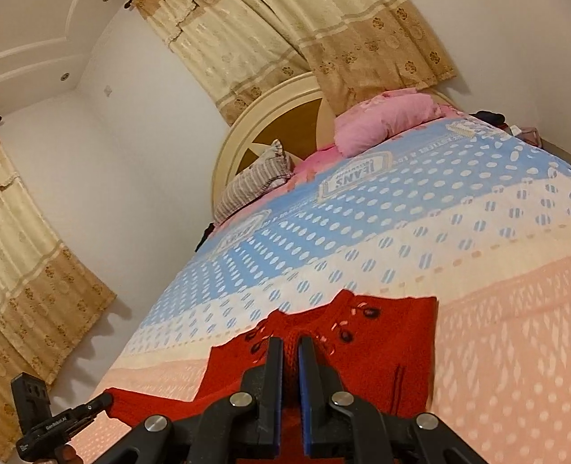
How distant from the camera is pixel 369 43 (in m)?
1.306

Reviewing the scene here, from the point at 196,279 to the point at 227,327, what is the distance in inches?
21.35

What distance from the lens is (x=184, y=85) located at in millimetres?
1773

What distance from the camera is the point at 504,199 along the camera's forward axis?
1.245 ft

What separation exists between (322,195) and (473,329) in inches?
30.79

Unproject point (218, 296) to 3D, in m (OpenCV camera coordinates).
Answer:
(-0.195, 0.184, 0.772)

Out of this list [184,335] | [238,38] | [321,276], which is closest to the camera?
[321,276]

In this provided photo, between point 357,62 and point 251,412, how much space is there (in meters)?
1.749

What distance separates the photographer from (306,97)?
5.221ft

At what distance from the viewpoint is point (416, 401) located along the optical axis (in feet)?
0.673

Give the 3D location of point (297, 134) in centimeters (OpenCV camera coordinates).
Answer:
(7.6, -64.1, 173.5)

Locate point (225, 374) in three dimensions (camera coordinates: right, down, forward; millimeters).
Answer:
(-106, 244, 429)

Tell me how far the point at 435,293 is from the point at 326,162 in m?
1.135

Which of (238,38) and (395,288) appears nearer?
(395,288)

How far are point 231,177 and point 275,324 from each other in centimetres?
168.9

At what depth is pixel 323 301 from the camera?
47.6 centimetres

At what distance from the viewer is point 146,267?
6.689 ft

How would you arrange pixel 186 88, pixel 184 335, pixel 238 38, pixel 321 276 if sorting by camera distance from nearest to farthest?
pixel 321 276
pixel 184 335
pixel 238 38
pixel 186 88

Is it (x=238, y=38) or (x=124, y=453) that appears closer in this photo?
(x=124, y=453)

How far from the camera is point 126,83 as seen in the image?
1832 mm

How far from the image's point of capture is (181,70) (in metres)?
1.713

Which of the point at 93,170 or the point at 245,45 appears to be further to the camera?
the point at 93,170

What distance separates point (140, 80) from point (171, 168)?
33.45 inches
